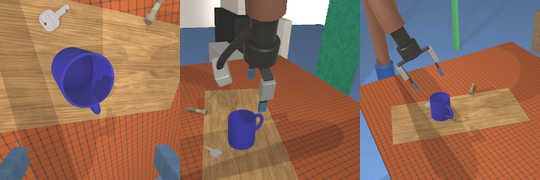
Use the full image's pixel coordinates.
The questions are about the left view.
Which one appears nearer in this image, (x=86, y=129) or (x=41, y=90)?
(x=41, y=90)

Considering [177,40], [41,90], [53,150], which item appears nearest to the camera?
[41,90]

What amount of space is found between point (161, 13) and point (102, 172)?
0.416m

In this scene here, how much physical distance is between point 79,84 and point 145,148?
1.059 feet

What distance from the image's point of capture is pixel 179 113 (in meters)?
0.423

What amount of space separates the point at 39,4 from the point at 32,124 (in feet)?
0.634

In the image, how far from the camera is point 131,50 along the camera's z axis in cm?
27.1

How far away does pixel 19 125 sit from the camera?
237mm

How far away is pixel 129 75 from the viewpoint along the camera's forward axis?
29.3 cm

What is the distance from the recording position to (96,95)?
0.201 m

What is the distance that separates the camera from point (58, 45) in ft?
0.706

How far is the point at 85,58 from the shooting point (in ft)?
0.774

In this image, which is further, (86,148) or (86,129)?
(86,148)

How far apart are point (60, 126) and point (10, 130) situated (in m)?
0.086

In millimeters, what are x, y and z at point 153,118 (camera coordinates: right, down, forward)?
(179, 81, 381)

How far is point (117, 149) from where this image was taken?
368 mm

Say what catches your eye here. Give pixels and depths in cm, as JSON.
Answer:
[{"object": "key", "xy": [52, 18], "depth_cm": 19.6}, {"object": "mug", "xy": [83, 77], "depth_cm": 24.7}, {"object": "bolt", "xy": [153, 12], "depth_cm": 24.4}]

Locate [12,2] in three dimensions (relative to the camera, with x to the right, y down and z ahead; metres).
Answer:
(-0.101, -0.113, 0.176)
